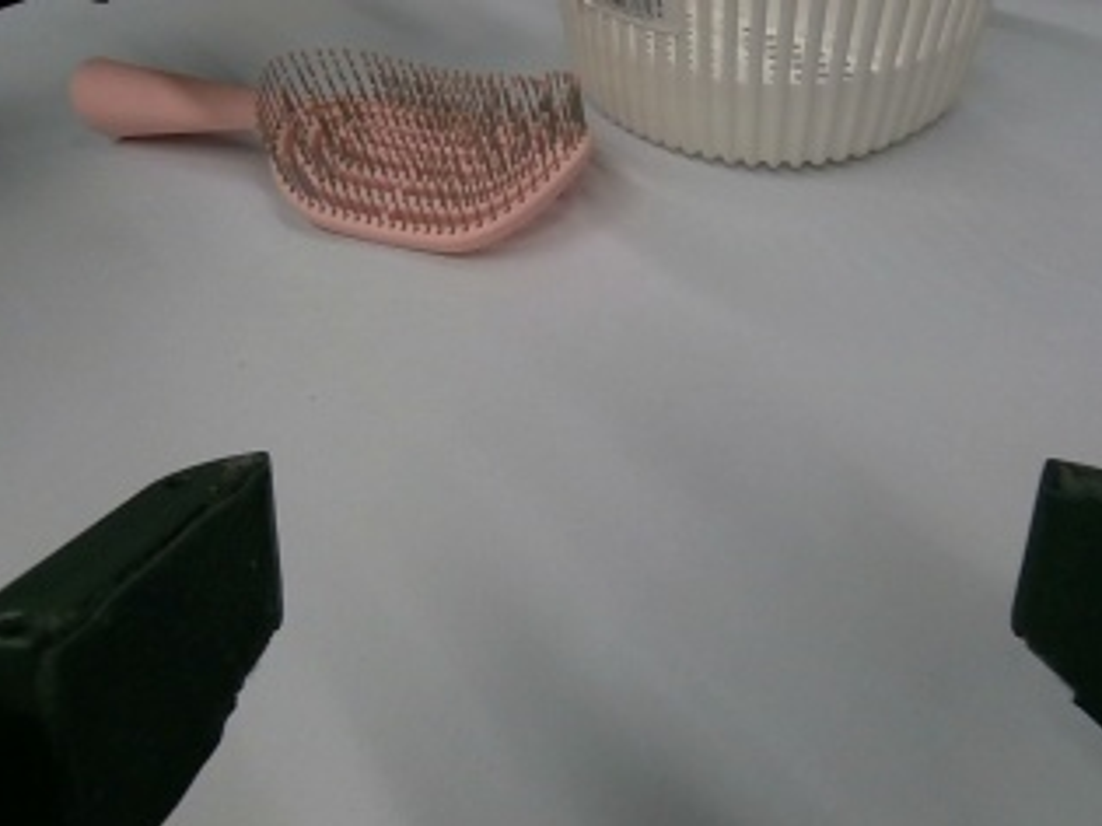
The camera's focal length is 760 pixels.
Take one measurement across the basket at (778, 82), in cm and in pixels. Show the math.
Physical span ≈ 12.5 cm
Opposite edges: (585, 82), (960, 82)
Span in the image = 960 − 585 = 375 px
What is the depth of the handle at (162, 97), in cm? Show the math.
Physical span ≈ 2.4 cm
Opposite edges: (162, 71), (162, 134)
Span in the image = 134 − 71 = 63 px
Depth = focal length × physical span ÷ span in the image = 760 × 2.4 ÷ 63 = 29.0 cm
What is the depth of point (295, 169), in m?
0.260
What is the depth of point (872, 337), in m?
0.202
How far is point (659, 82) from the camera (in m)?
0.245
